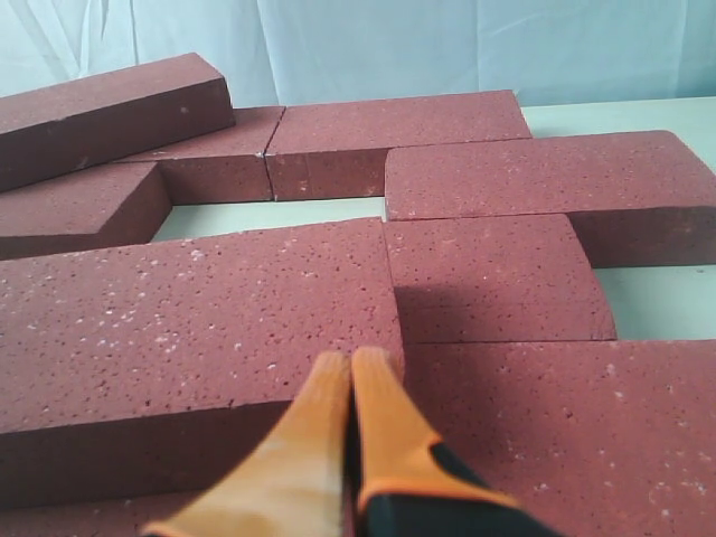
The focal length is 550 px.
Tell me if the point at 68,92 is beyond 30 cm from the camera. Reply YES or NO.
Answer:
YES
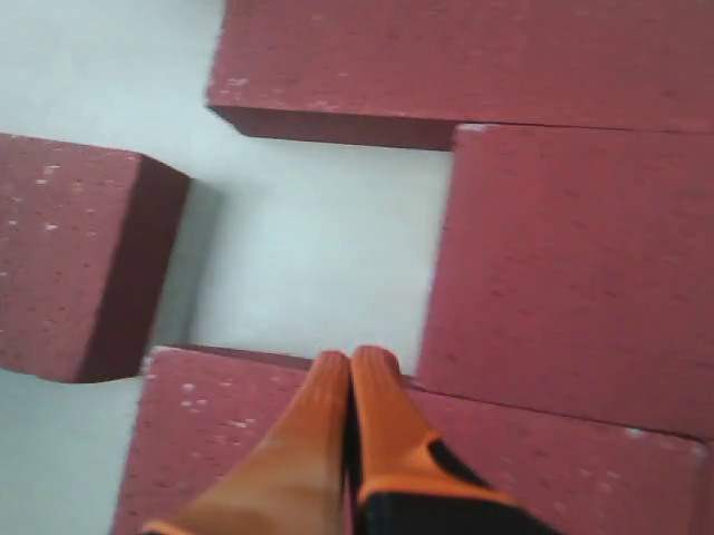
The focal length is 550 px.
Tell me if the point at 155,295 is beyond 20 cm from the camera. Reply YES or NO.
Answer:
YES
